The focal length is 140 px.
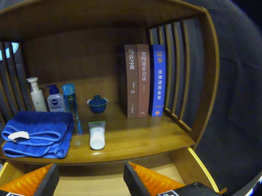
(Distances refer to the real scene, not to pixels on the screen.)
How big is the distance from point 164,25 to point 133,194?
1.657 ft

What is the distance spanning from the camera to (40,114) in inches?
12.66

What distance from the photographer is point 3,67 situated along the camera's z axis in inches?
11.15

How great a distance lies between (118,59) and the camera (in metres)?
0.479

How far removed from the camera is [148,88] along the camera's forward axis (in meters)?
0.431

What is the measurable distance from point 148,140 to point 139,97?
0.528 feet

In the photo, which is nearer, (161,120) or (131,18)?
(131,18)

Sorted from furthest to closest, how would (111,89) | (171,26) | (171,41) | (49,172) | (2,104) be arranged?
(111,89)
(171,41)
(171,26)
(2,104)
(49,172)

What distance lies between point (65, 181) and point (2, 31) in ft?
1.714

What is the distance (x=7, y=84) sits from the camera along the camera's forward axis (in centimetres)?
30.0

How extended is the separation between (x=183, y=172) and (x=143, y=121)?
0.227 meters

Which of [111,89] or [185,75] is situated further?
[111,89]

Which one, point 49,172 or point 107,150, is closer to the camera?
point 49,172

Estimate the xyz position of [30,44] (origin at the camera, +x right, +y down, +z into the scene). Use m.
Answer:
(-0.386, -0.277, 0.408)

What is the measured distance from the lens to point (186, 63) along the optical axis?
345mm

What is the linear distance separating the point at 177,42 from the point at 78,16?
0.942 feet

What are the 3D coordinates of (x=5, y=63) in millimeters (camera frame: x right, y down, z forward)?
(-385, -148, 286)

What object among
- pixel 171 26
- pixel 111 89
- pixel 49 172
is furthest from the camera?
pixel 111 89

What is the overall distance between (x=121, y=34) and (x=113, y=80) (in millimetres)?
229

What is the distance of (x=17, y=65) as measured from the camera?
1.259 feet

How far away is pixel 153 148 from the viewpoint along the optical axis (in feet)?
1.012

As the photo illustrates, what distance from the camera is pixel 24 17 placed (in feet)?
0.559

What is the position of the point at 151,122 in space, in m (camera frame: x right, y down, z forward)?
(0.067, 0.087, 0.430)
